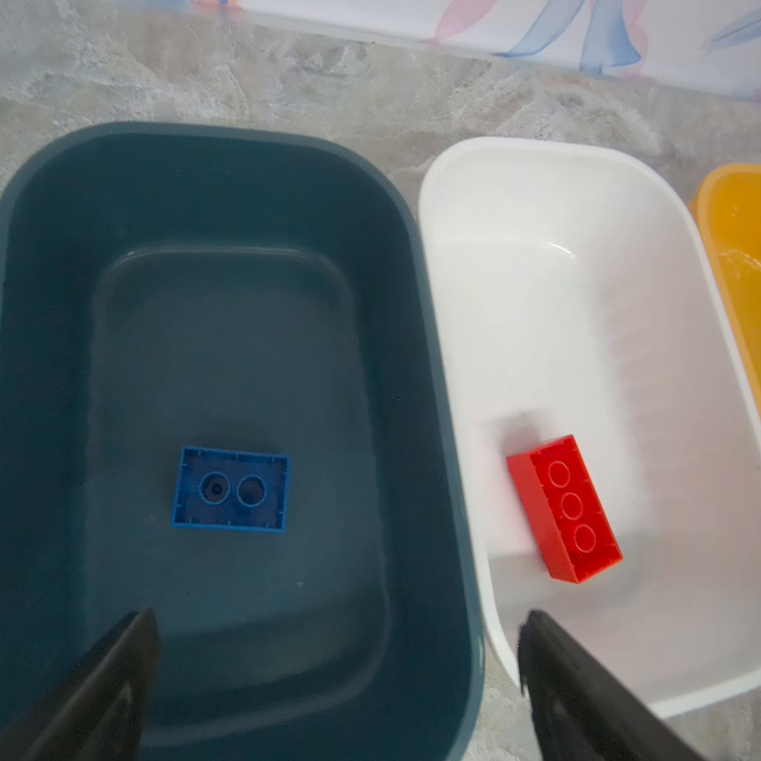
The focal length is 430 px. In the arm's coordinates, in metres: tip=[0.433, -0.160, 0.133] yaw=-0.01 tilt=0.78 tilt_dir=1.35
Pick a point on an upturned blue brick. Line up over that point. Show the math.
Upturned blue brick: at (231, 489)
Where the gripper would land: (283, 578)
Error right in the image ≈ -0.025 m
Error up in the image ≈ 0.038 m
Image right, in the arm's axes = (cos(yaw), sin(yaw)) = (cos(-0.01), sin(-0.01)) = (1.000, -0.010)
Image up, in the arm's axes = (-sin(yaw), cos(yaw)) = (0.010, 1.000)
Move = error right × image right + error up × image up = -0.025 × (1.000, -0.010) + 0.038 × (0.010, 1.000) = (-0.025, 0.038) m
Goal = tip + move = (0.433, -0.160) + (-0.025, 0.038) = (0.408, -0.122) m
Distance to move = √((-0.025)² + 0.038²) = 0.045 m
Already lined up (within 0.02 m)? 0.045 ≥ 0.02, so no
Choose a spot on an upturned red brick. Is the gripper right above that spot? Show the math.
Upturned red brick: at (564, 508)
Where the gripper would land: (283, 578)
Error right in the image ≈ 0.148 m
Error up in the image ≈ 0.030 m
Image right, in the arm's axes = (cos(yaw), sin(yaw)) = (cos(-0.01), sin(-0.01)) = (1.000, -0.010)
Image up, in the arm's axes = (-sin(yaw), cos(yaw)) = (0.010, 1.000)
Move = error right × image right + error up × image up = 0.148 × (1.000, -0.010) + 0.030 × (0.010, 1.000) = (0.148, 0.029) m
Goal = tip + move = (0.433, -0.160) + (0.148, 0.029) = (0.581, -0.131) m
Distance to move = √(0.148² + 0.029²) = 0.151 m
Lined up (within 0.02 m)? 0.151 ≥ 0.02, so no
